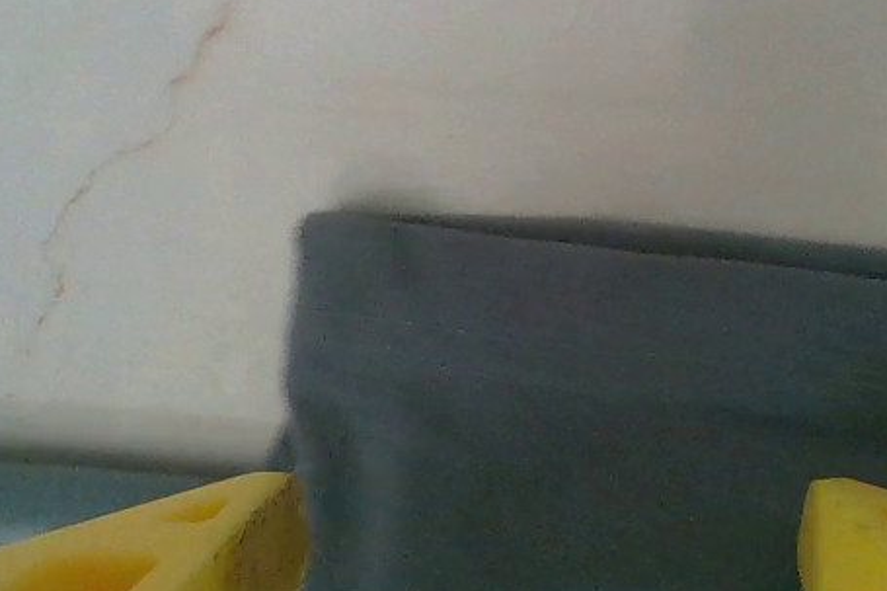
What's the remaining forward stroke to the grey cloth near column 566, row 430 in cm? 2.1 cm forward.
how far left or right do the fingers have to go to be in line with the grey cloth
Report lengths in cm. 0.2 cm right to line up with the grey cloth.
